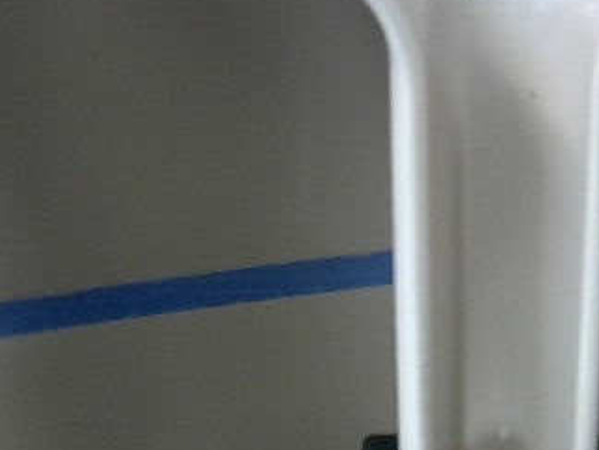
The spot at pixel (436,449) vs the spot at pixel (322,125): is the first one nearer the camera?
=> Yes.
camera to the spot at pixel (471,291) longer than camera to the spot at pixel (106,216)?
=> No.
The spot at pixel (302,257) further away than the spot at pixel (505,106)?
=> Yes.
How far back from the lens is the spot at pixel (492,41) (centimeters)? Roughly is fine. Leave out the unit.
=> 16
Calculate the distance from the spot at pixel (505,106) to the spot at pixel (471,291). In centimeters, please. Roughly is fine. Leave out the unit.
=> 3
